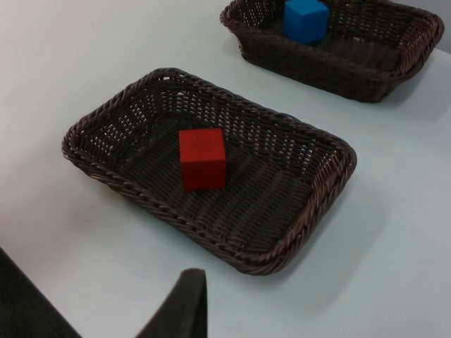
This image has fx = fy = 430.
Input: width check, the red cube @ <202, 149> vs 90 millimeters: is it wider
Reply YES or NO.
Output: NO.
Input: What is the true length of the red cube @ <202, 149>, not its size in pixels? Reply in plain English.
Output: In the real world, the longest dimension of the red cube @ <202, 149> is about 68 millimeters.
Input: Estimate the distance that separates the blue cube @ <306, 17> and the red cube @ <202, 149>. Reply in plain English.
Output: distance from the blue cube @ <306, 17> to the red cube @ <202, 149> is roughly 307 millimeters
Input: What depth does the camera see the blue cube @ <306, 17> at? Reply in plain English.
Output: The camera sees the blue cube @ <306, 17> at a depth of 641 millimeters.
Input: Camera distance of the red cube @ <202, 149>? Reply in plain English.
Output: The distance from the camera to the red cube @ <202, 149> is 468 millimeters.
